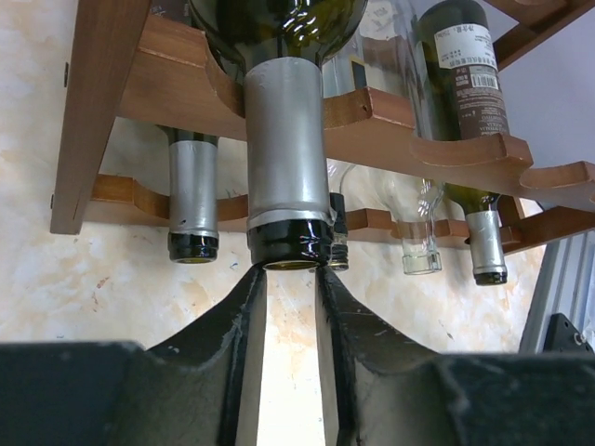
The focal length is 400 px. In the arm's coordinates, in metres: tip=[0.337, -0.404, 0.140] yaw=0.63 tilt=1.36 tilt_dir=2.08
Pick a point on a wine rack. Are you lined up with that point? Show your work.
Wine rack: at (148, 76)
Spot straight below the gripper: (290, 275)
Offset right in the picture ≈ -0.063 m
Offset up in the picture ≈ 0.047 m
Picture right, in the arm's axes = (cos(yaw), sin(yaw)) = (cos(0.63), sin(0.63)) = (0.808, 0.589)
Picture up, in the arm's axes = (-sin(yaw), cos(yaw)) = (-0.589, 0.808)
Move = offset right * picture right + offset up * picture up = -0.063 * (0.808, 0.589) + 0.047 * (-0.589, 0.808) = (-0.079, 0.001) m
Target = tip + move = (0.337, -0.404) + (-0.079, 0.001) = (0.258, -0.403) m
Distance to move = sqrt((-0.079)^2 + 0.001^2) = 0.079 m
Lined up (within 0.02 m)? 0.079 >= 0.02, so no
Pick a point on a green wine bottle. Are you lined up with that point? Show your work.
Green wine bottle: at (191, 146)
Spot straight below the gripper: (290, 275)
Offset right in the picture ≈ -0.029 m
Offset up in the picture ≈ 0.094 m
Picture right, in the arm's axes = (cos(yaw), sin(yaw)) = (cos(0.63), sin(0.63)) = (0.808, 0.589)
Picture up, in the arm's axes = (-sin(yaw), cos(yaw)) = (-0.589, 0.808)
Move = offset right * picture right + offset up * picture up = -0.029 * (0.808, 0.589) + 0.094 * (-0.589, 0.808) = (-0.079, 0.059) m
Target = tip + move = (0.337, -0.404) + (-0.079, 0.059) = (0.258, -0.345) m
Distance to move = sqrt((-0.079)^2 + 0.059^2) = 0.099 m
Lined up (within 0.02 m)? 0.099 >= 0.02, so no
